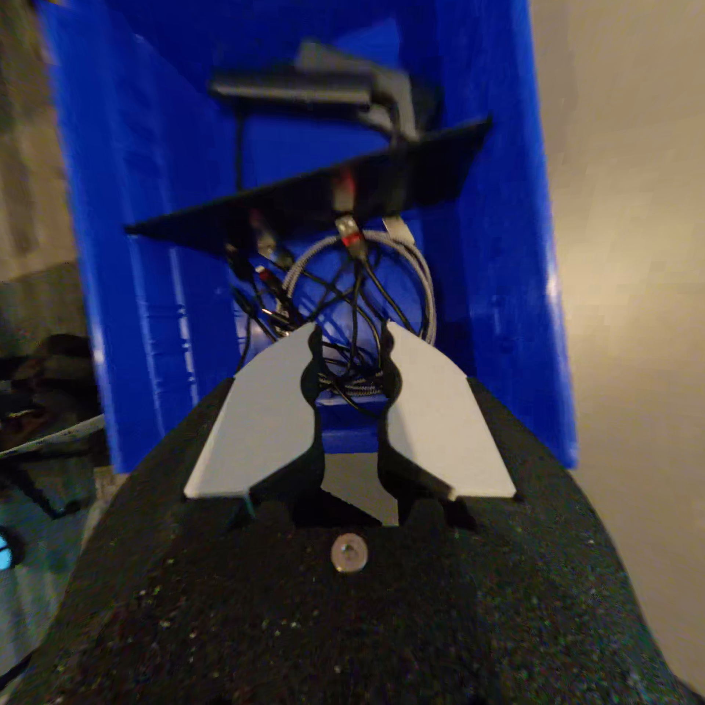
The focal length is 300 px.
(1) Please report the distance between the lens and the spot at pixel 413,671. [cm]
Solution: Approximately 3.9 centimetres.
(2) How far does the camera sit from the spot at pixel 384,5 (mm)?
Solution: Approximately 193 millimetres.
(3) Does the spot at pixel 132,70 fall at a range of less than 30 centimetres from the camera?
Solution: Yes.
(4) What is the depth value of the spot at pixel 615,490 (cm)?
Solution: Approximately 18.7 centimetres.
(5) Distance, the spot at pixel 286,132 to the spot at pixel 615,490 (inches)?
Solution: Approximately 13.3 inches.
